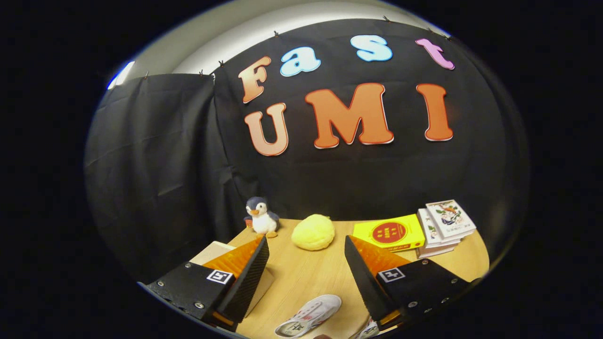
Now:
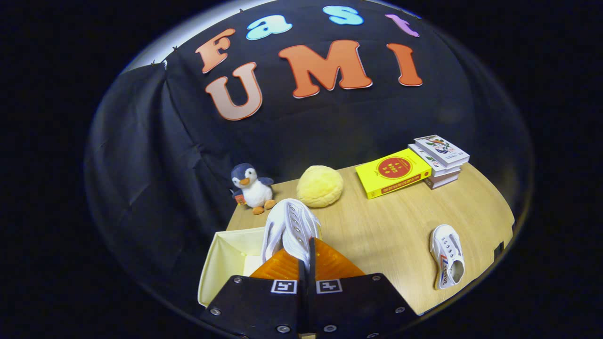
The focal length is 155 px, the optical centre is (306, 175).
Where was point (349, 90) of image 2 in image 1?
[368, 145]
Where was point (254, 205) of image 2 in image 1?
[258, 231]
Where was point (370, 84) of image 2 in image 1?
[391, 139]
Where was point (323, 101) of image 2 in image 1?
[342, 154]
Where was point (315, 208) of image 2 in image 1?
[303, 249]
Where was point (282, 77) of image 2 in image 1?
[307, 123]
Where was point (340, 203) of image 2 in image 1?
[325, 251]
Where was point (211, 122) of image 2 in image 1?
[247, 149]
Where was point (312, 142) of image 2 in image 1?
[326, 190]
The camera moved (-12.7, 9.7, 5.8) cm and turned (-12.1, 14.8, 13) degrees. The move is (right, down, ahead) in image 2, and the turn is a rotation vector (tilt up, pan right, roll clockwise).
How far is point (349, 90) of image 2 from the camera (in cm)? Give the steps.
Match in image 1: (368, 145)
Lens distortion: too large to triangulate
Depth by eye: about 54.5 cm
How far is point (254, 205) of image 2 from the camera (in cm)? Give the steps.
Match in image 1: (258, 231)
Lens distortion: too large to triangulate
Depth by eye: about 56.9 cm
